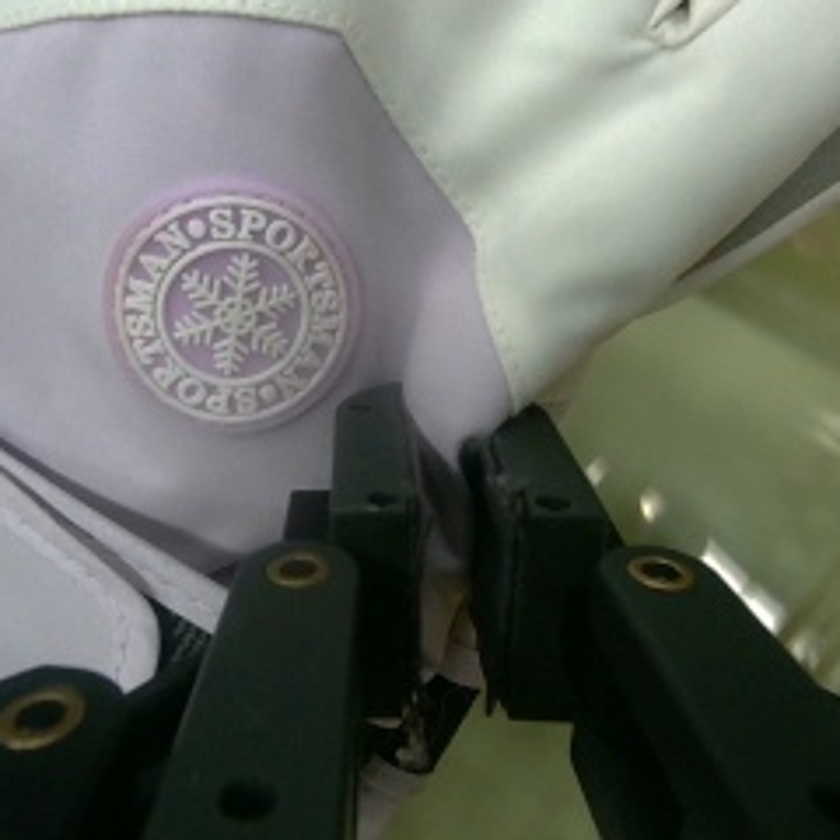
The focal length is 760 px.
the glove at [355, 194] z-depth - 3.6 in
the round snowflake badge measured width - 1.1 in
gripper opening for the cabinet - not visible
